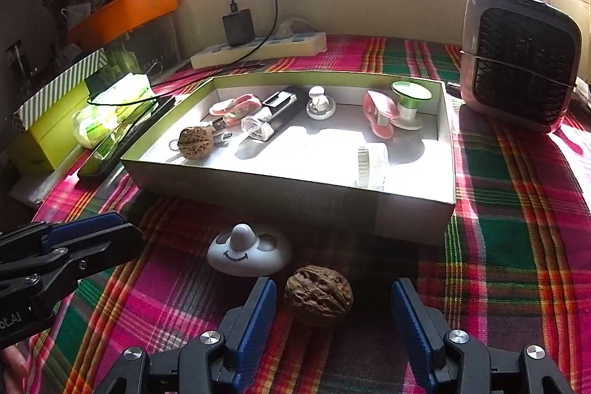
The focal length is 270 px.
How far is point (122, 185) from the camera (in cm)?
20.9
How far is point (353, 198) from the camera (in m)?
0.133
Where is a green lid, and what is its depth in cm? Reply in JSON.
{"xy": [413, 94], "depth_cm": 19.2}
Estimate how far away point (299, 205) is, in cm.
14.8
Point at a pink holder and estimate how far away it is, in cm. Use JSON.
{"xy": [378, 108], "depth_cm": 19.7}
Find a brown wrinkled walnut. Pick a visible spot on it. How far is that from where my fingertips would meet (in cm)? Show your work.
Where the fingertips would meet: at (333, 290), depth ≈ 12.9 cm
Brown wrinkled walnut: at (319, 294), depth ≈ 10.9 cm
Forward = object depth − fingertip depth = 10.9 − 12.9 = -2.0 cm
Right of the fingertips ≈ -0.6 cm
Down from the fingertips ≈ -0.4 cm
Total distance = √(forward² + right² + down²) = √((-2.0)² + (-0.6)² + (-0.4)²) = 2.1 cm
